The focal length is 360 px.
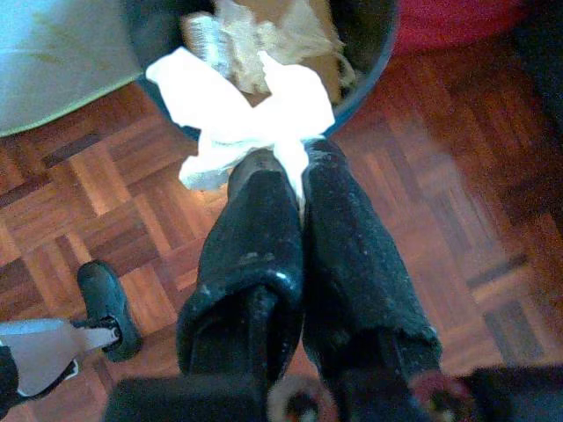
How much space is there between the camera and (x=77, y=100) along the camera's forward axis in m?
0.623

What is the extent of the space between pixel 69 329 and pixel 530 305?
2.607ft

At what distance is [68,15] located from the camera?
1.429ft

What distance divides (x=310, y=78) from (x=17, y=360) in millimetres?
445

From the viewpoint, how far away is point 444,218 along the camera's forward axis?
2.230 feet

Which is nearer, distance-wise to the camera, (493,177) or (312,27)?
(312,27)

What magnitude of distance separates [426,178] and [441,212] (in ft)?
0.230

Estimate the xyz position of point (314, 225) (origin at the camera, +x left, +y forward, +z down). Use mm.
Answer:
(-6, 60, 3)

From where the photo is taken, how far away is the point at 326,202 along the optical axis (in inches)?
2.42

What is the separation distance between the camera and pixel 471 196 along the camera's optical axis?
676 mm

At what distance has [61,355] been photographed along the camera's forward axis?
1.465 feet

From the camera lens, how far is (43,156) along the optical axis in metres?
0.694

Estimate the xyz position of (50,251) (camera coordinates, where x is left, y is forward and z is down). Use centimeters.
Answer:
(45.4, 69.7, 8.7)

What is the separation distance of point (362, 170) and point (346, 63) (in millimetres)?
262

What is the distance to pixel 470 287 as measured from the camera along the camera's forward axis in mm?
679

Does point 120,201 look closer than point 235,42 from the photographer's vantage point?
No

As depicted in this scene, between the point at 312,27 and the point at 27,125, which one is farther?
the point at 27,125

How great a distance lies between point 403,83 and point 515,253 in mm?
386

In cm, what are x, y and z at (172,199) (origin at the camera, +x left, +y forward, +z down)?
(20.7, 67.9, -1.4)

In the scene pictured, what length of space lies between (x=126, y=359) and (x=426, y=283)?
59.1cm

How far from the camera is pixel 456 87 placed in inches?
26.36
